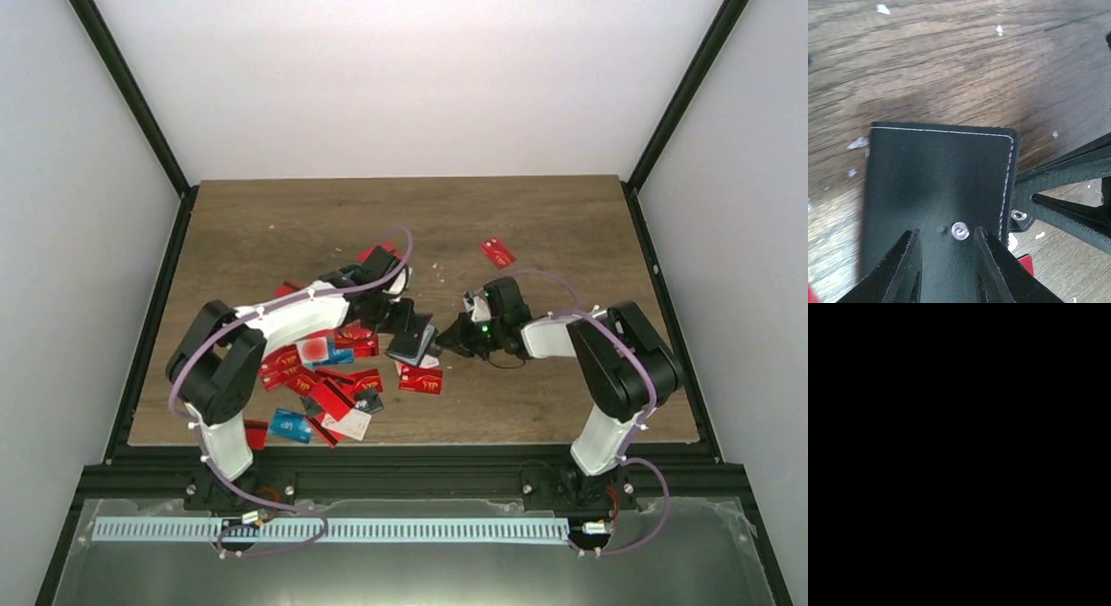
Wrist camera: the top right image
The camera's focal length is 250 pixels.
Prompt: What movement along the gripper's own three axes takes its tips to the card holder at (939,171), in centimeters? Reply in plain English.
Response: 0.4 cm left, 1.4 cm up and 3.2 cm forward, relative to the hand.

